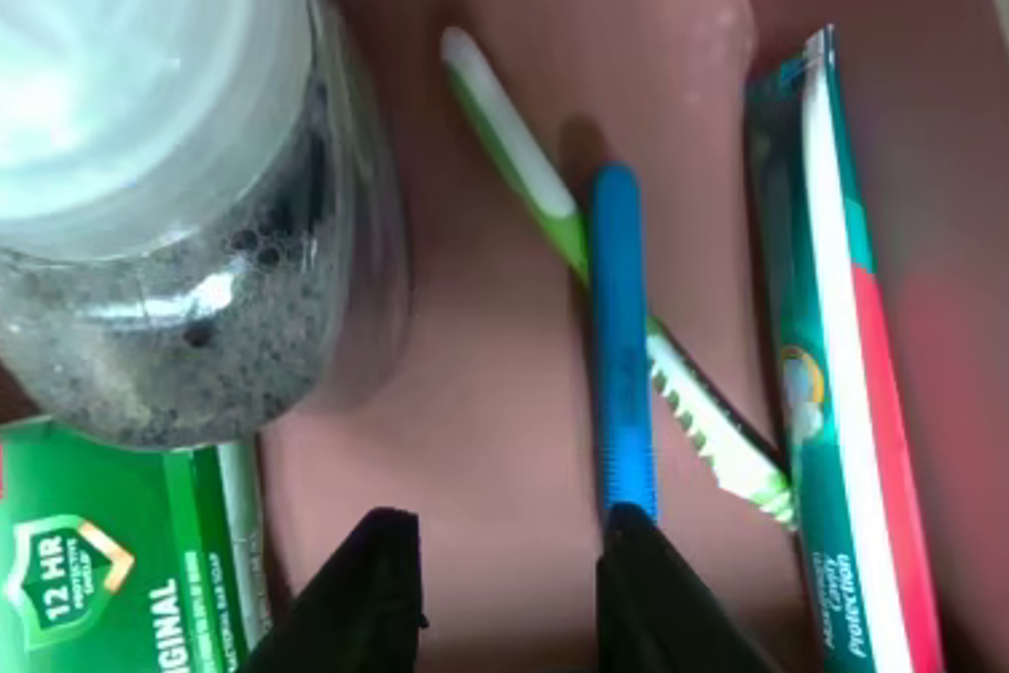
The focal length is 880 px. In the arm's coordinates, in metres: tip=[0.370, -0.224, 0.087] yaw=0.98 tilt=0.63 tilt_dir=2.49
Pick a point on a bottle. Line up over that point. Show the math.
Bottle: at (71, 68)
Where the gripper would land: (463, 474)
Error right in the image ≈ -0.033 m
Error up in the image ≈ 0.042 m
Image right, in the arm's axes = (cos(yaw), sin(yaw)) = (cos(0.98), sin(0.98)) = (0.557, 0.830)
Image up, in the arm's axes = (-sin(yaw), cos(yaw)) = (-0.830, 0.557)
Move = error right * image right + error up * image up = -0.033 * (0.557, 0.830) + 0.042 * (-0.830, 0.557) = (-0.053, -0.004) m
Goal = tip + move = (0.370, -0.224) + (-0.053, -0.004) = (0.317, -0.228) m
Length of the move = sqrt((-0.053)^2 + (-0.004)^2) = 0.053 m
Already lined up (within 0.02 m)? 0.053 >= 0.02, so no
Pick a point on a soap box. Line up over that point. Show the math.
Soap box: at (100, 532)
Where the gripper would land: (463, 474)
Error right in the image ≈ -0.066 m
Error up in the image ≈ -0.008 m
Image right, in the arm's axes = (cos(yaw), sin(yaw)) = (cos(0.98), sin(0.98)) = (0.557, 0.830)
Image up, in the arm's axes = (-sin(yaw), cos(yaw)) = (-0.830, 0.557)
Move = error right * image right + error up * image up = -0.066 * (0.557, 0.830) + (-0.008) * (-0.830, 0.557) = (-0.030, -0.059) m
Goal = tip + move = (0.370, -0.224) + (-0.030, -0.059) = (0.340, -0.283) m
Length of the move = sqrt((-0.030)^2 + (-0.059)^2) = 0.066 m
Already lined up (within 0.02 m)? 0.066 >= 0.02, so no
